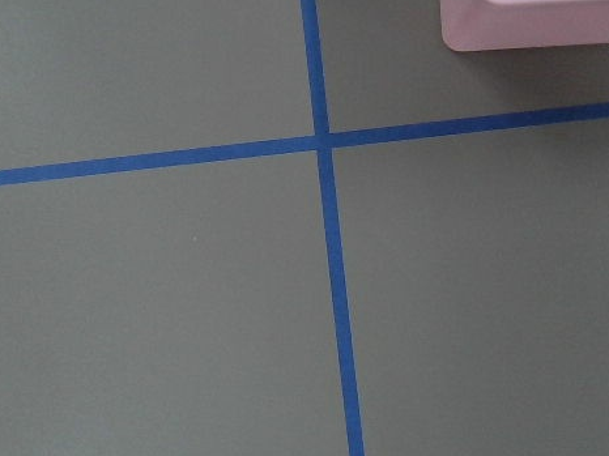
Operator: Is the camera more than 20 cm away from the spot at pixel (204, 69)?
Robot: Yes.
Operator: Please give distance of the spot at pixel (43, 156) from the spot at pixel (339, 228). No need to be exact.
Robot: Around 20 cm.
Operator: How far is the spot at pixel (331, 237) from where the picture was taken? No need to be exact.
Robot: Around 40 cm.
